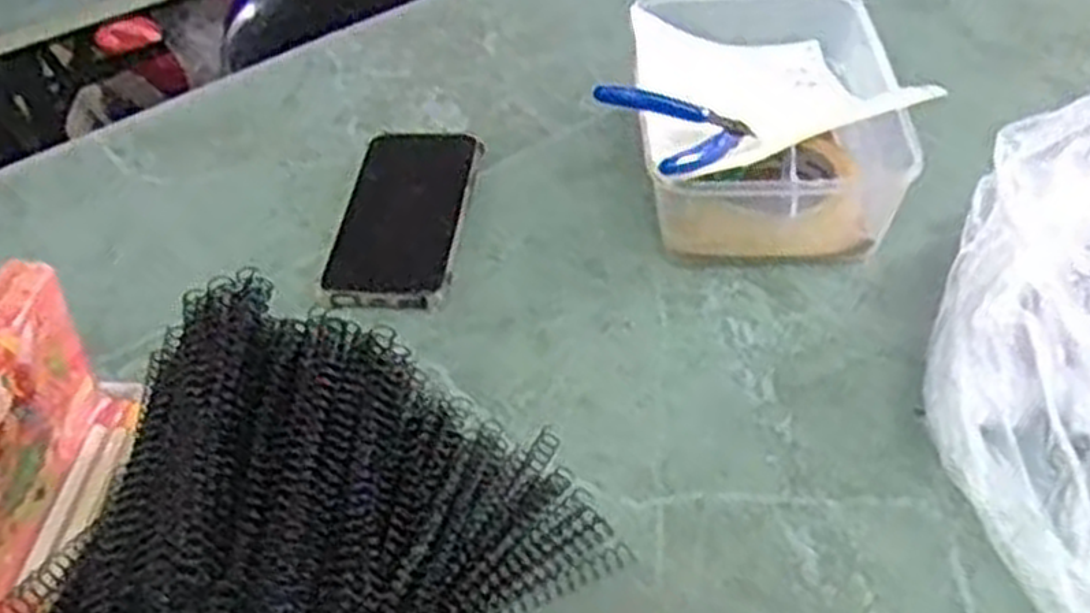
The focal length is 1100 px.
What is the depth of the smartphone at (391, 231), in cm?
70.7
